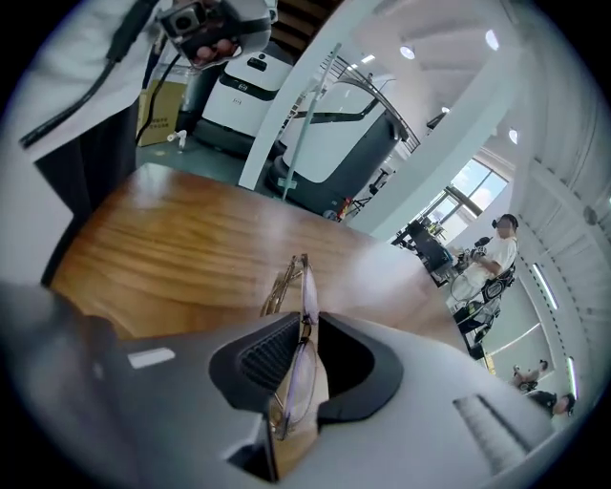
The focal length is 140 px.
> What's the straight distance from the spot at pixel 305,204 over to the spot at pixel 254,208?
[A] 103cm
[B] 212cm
[A]
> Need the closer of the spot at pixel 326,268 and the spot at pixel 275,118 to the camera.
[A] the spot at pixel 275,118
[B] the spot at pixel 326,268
[B]
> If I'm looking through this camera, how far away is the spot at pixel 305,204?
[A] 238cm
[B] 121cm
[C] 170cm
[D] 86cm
[B]
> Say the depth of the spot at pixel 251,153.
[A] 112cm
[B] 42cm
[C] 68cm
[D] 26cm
[C]
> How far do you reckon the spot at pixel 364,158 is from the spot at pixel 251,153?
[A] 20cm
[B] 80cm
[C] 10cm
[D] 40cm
[B]
